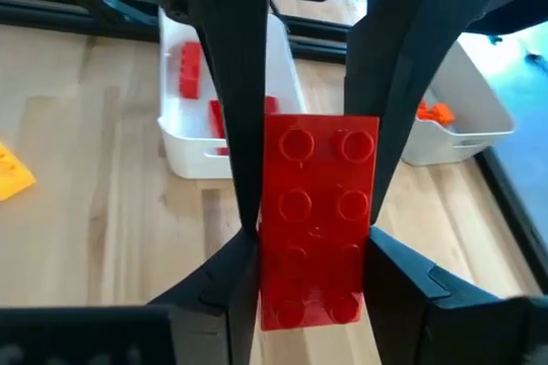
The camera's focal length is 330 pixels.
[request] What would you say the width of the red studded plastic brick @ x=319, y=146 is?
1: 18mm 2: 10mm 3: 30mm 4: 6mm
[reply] 3
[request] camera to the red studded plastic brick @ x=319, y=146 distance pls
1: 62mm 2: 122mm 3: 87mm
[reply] 3
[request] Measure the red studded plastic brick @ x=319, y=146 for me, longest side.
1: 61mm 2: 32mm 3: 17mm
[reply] 1
